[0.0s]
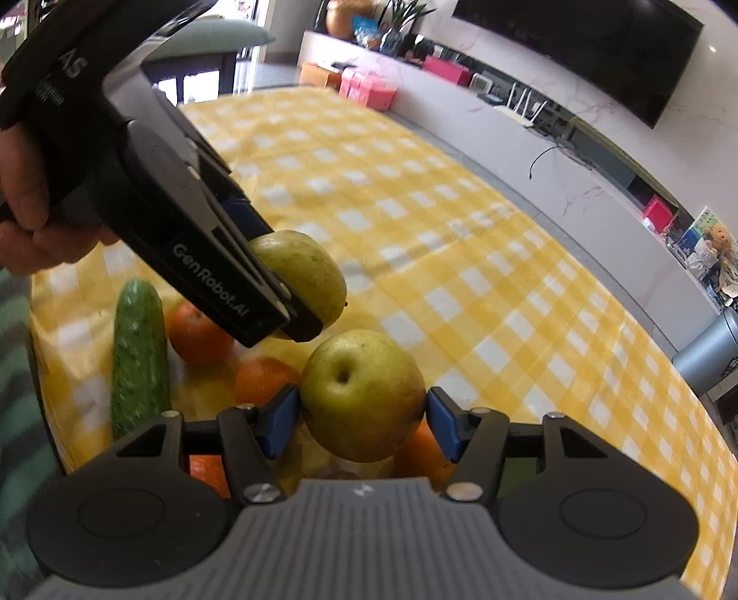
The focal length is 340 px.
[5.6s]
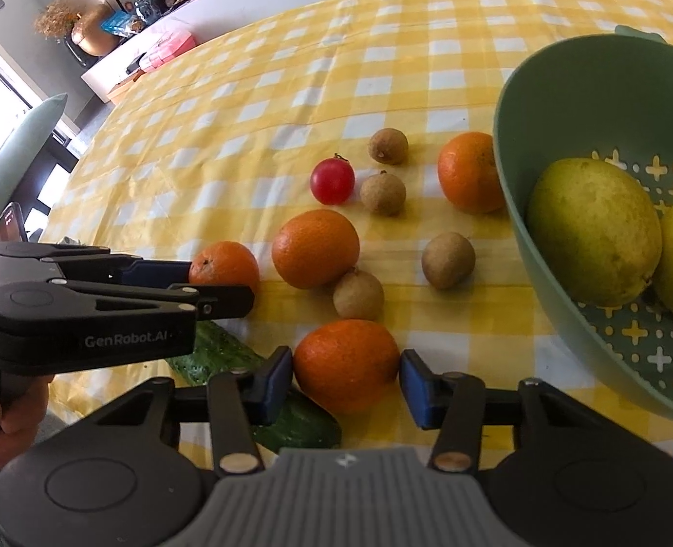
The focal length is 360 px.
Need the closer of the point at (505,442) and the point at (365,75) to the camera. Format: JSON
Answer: {"answer": "point at (505,442)"}
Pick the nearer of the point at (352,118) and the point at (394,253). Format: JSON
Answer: {"answer": "point at (394,253)"}
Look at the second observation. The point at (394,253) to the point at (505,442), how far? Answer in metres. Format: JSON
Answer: {"answer_m": 0.117}
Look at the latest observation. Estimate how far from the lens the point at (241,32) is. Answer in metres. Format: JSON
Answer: {"answer_m": 0.475}
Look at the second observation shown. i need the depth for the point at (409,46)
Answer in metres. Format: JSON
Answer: {"answer_m": 0.298}
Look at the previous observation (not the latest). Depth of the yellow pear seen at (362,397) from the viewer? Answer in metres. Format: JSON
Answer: {"answer_m": 0.122}
